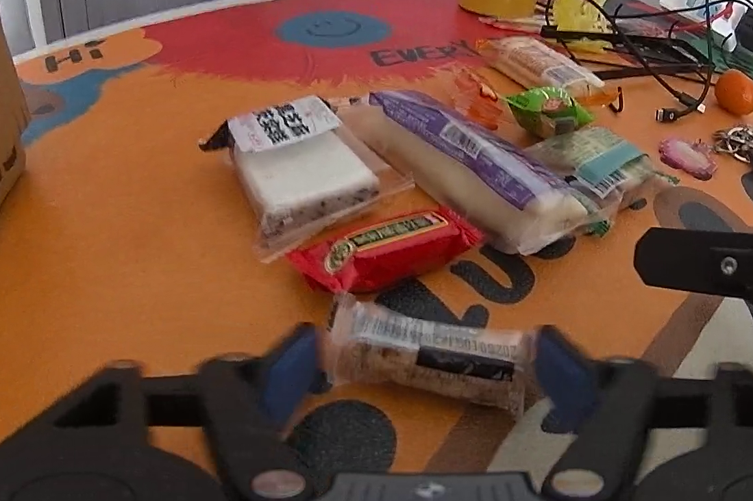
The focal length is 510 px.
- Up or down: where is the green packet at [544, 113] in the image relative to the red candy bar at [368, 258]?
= up
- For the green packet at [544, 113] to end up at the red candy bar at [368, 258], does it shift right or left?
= left
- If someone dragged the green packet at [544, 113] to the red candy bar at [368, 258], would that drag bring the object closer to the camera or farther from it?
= closer
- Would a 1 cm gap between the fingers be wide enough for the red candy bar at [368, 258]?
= no
